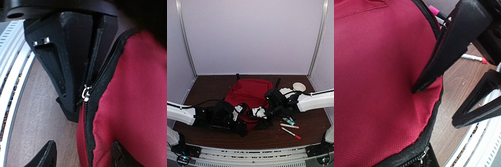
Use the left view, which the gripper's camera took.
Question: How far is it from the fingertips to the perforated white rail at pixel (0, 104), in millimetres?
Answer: The perforated white rail at pixel (0, 104) is 183 mm away.

